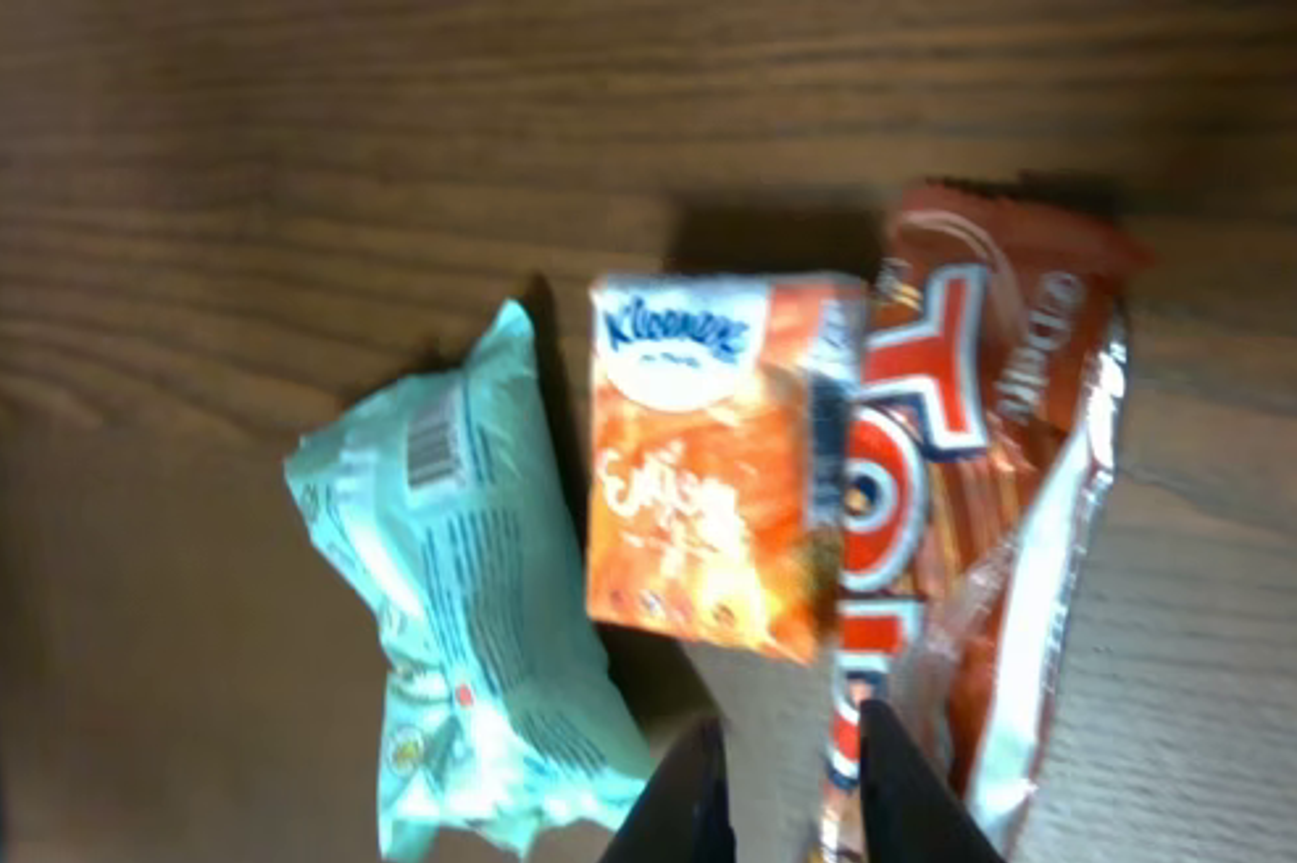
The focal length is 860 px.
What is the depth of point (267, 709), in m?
0.282
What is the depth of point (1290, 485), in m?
0.149
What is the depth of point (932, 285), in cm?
14.5
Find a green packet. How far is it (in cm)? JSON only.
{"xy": [516, 759], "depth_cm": 18.3}
